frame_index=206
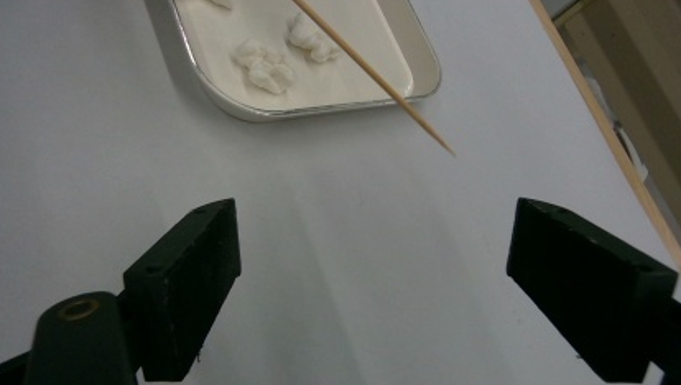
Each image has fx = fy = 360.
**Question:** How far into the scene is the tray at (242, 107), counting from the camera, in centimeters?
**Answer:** 14.4

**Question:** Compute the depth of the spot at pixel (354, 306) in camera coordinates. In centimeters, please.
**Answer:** 15.7

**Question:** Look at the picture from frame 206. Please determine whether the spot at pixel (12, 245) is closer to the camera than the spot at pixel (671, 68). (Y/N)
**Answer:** Y

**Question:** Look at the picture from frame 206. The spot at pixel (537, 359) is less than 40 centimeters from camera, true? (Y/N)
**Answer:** Y

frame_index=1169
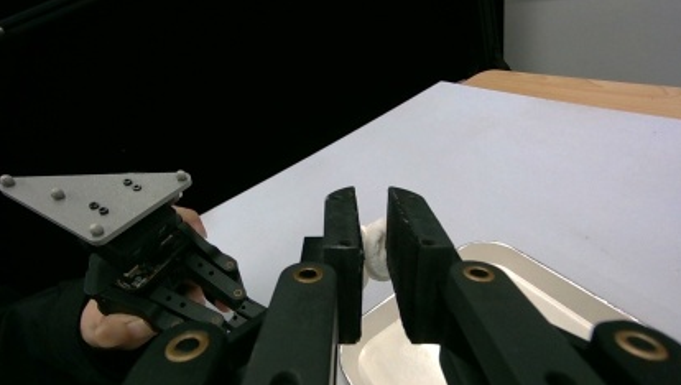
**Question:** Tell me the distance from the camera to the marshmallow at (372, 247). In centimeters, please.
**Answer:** 10.0

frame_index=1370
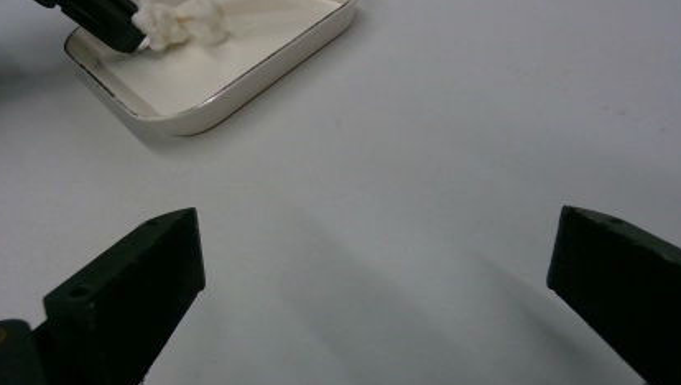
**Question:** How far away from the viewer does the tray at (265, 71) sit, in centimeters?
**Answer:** 17.7

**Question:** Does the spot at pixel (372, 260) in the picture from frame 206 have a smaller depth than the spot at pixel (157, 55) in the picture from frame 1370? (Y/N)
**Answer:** Y

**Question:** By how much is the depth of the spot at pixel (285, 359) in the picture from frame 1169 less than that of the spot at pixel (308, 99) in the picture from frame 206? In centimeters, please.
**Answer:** 13.4

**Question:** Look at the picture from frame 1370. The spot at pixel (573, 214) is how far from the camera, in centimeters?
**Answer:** 8.1

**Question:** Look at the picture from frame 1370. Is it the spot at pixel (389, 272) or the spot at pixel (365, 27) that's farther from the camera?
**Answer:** spot at pixel (365, 27)

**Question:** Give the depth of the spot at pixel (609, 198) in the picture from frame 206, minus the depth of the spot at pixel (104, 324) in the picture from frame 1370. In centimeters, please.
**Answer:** 25.7

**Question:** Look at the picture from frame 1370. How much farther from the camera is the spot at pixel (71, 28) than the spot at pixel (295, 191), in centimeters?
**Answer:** 12.9

